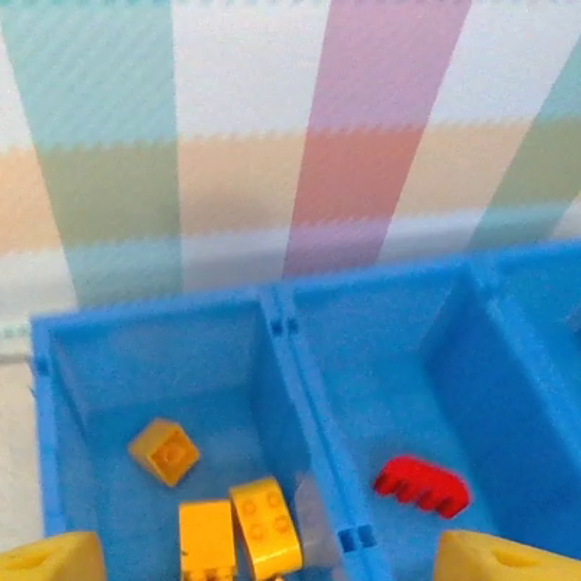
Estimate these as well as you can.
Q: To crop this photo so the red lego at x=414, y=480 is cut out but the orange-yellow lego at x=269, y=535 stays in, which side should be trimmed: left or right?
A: right
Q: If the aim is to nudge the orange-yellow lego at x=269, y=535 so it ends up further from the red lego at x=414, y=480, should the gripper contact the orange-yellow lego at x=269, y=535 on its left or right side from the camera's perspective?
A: right
